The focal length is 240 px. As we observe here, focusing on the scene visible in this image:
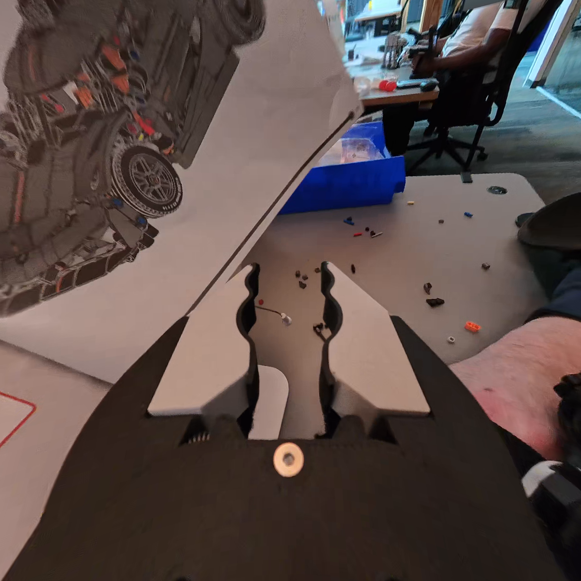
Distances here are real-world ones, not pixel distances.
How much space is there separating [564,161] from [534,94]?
5.768 feet

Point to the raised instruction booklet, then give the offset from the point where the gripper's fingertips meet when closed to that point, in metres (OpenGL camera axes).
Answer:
(220, 157), offset (-0.040, 0.060, 0.013)

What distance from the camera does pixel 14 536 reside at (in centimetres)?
8.0

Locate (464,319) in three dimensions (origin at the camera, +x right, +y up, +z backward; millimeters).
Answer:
(236, -39, -331)

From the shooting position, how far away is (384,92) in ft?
4.318

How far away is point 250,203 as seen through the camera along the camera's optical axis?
0.154 metres

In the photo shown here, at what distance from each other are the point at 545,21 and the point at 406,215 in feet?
5.262

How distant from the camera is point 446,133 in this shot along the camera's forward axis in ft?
6.065

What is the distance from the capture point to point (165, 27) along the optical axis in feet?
0.360

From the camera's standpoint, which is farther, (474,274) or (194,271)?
(474,274)

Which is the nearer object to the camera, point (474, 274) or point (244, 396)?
point (244, 396)

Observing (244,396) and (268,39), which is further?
(268,39)

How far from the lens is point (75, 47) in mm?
97

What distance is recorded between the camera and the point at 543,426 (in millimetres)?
143

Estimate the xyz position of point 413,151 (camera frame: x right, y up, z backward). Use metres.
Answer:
(1.114, 1.254, -2.203)

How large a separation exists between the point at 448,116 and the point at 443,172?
0.375 meters

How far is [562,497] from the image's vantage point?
0.359ft

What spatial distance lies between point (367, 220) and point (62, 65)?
0.485 m

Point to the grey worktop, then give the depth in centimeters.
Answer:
(440, 251), 42.0 centimeters
